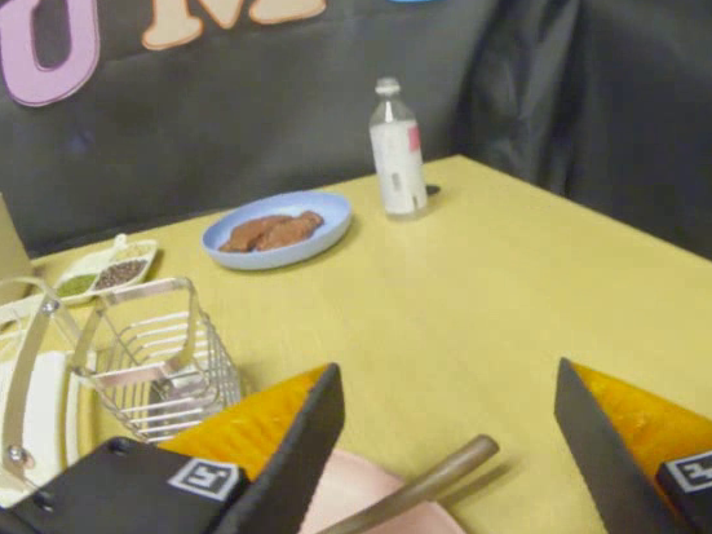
Q: Verify: the spot at (711,389) has smaller depth from the camera than the spot at (459,88). True or false?
A: True.
Q: Distance of the spot at (607,453) from camera < 5 in? True or false?
A: True.
Q: depth of the spot at (437,192)
Use inches. Number only.
A: 26.5
Q: Is it the spot at (575,503) or the spot at (560,345) that's farther from the camera?
A: spot at (560,345)
